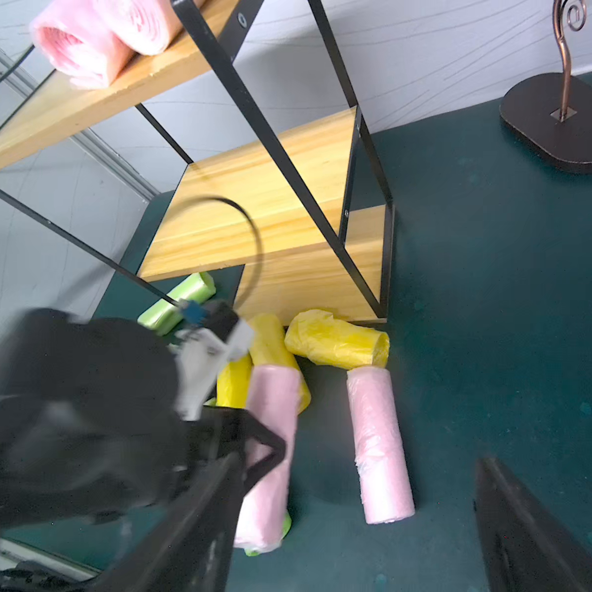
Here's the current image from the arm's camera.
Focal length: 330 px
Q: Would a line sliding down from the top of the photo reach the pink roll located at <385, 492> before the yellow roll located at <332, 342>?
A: No
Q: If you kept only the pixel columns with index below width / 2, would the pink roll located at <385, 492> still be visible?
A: No
